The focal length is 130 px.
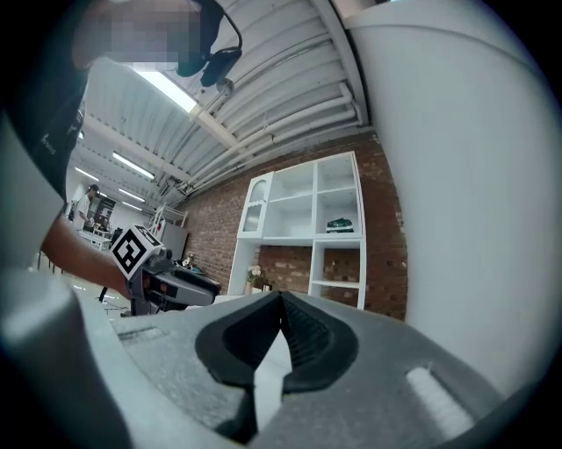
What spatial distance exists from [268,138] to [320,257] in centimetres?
165.5

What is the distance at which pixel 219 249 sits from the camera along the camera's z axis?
1847 mm

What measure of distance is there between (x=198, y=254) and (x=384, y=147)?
3050mm

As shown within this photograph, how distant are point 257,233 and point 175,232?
2417mm

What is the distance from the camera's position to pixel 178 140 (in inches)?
78.05

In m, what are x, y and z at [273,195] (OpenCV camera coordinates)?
(-0.073, -0.266, 1.210)

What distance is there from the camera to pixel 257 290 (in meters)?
1.207

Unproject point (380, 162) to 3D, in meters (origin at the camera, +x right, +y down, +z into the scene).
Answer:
(0.966, -0.604, 1.042)

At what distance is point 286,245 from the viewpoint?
3.897ft

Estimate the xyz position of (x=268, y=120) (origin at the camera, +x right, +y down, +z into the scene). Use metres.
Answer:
(-0.189, -1.503, 1.615)

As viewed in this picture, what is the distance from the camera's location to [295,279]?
1.128 meters

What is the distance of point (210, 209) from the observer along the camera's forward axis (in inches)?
96.37

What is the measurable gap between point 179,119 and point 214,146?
32.09 inches

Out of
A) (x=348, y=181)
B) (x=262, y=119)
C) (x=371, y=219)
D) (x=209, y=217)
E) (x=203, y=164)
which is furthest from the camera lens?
(x=203, y=164)

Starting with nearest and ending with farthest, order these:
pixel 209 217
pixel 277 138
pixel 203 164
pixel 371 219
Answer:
pixel 371 219 → pixel 277 138 → pixel 209 217 → pixel 203 164

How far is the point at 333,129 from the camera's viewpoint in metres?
1.294

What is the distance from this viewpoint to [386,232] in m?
0.856

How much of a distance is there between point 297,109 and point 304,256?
1876 millimetres

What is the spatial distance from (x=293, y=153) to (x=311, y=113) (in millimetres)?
631

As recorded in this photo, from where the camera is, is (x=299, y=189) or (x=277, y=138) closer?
(x=299, y=189)

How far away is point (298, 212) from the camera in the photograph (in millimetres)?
1261

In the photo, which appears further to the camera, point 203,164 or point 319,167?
point 203,164

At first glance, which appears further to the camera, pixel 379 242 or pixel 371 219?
pixel 371 219
